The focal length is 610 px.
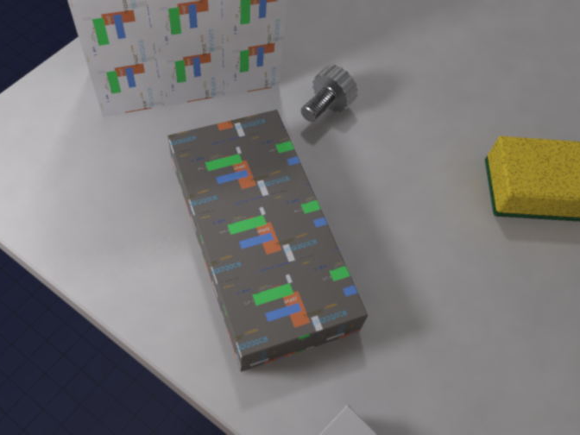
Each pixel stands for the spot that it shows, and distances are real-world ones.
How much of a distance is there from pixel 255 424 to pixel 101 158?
247 mm

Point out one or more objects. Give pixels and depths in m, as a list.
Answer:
- box (264,239): 0.440 m
- sponge (550,179): 0.487 m
- bolt (330,92): 0.526 m

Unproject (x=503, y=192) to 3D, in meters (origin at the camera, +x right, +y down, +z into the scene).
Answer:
(0.170, -0.020, 0.488)

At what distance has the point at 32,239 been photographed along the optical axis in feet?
1.525

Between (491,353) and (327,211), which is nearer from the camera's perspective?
(491,353)

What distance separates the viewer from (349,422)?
1.260 feet

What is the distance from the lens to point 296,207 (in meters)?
0.455

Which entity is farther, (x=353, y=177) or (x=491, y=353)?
(x=353, y=177)

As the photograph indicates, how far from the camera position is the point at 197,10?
45.5 centimetres

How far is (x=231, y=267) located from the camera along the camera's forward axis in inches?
16.84

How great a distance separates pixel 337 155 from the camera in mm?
525

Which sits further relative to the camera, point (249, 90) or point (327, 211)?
point (249, 90)

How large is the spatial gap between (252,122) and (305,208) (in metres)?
0.088

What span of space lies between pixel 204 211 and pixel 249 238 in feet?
0.129

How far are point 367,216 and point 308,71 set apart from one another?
0.522 feet

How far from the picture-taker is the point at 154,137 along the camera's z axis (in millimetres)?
519

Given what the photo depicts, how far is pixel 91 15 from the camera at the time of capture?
0.432m

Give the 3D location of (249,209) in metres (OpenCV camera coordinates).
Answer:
(-0.030, -0.006, 0.451)
